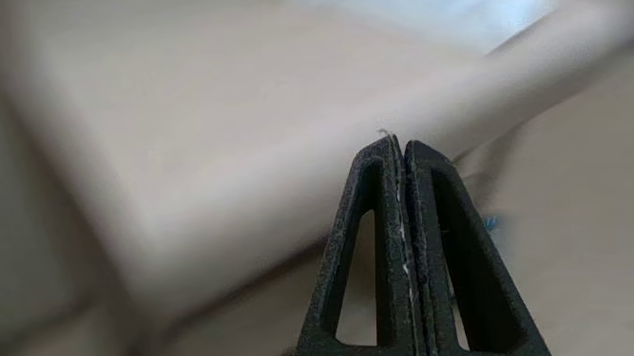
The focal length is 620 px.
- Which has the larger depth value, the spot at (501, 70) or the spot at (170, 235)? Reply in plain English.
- The spot at (501, 70) is further away.
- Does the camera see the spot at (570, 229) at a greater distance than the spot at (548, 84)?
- yes
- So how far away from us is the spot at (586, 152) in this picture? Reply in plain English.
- Its depth is about 137.3 cm.
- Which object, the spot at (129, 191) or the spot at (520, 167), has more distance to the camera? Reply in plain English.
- That's the spot at (520, 167).
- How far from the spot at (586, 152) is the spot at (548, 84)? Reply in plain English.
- My estimate is 97.8 cm.
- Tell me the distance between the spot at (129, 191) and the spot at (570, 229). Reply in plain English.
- I get 109.3 cm.
